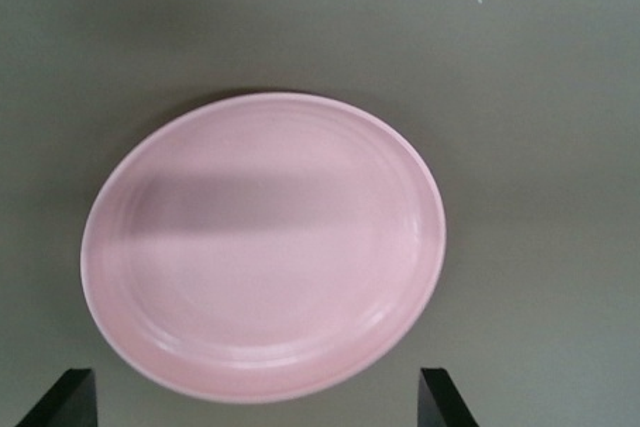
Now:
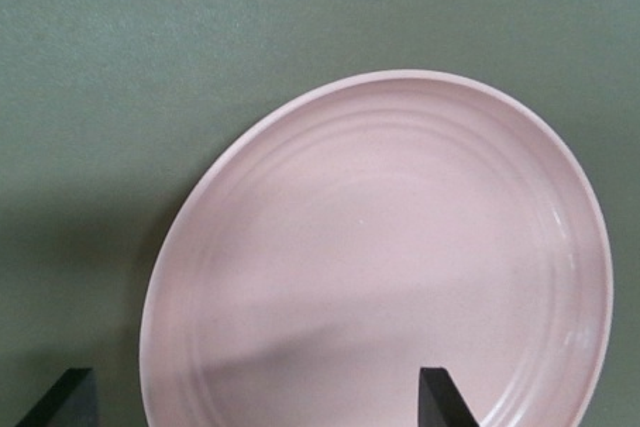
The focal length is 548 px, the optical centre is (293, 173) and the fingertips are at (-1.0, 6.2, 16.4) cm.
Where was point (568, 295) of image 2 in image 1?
[402, 278]
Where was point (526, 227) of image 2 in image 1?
[390, 223]
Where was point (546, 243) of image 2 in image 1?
[401, 238]
